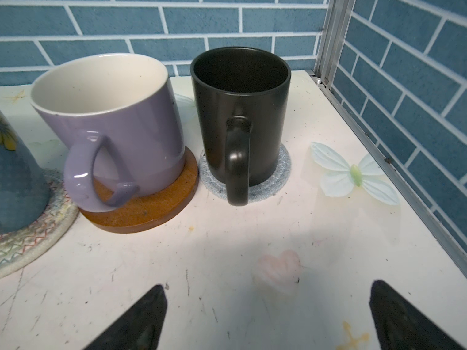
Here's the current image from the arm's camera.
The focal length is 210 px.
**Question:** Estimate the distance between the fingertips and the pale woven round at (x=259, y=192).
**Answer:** 124 millimeters, roughly.

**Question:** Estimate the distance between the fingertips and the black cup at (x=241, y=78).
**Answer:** 183 millimeters, roughly.

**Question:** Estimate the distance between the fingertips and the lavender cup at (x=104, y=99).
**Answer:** 203 millimeters, roughly.

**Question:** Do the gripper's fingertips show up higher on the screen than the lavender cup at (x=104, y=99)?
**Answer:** No.

